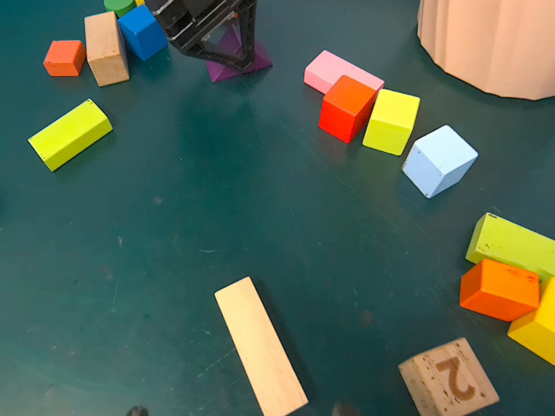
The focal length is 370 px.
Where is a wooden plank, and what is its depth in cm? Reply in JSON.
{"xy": [271, 375], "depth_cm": 21.3}
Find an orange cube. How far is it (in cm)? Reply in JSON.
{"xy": [498, 289], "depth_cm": 21.3}
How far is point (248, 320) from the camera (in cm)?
22.8
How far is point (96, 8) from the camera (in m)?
0.42
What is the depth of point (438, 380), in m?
0.19
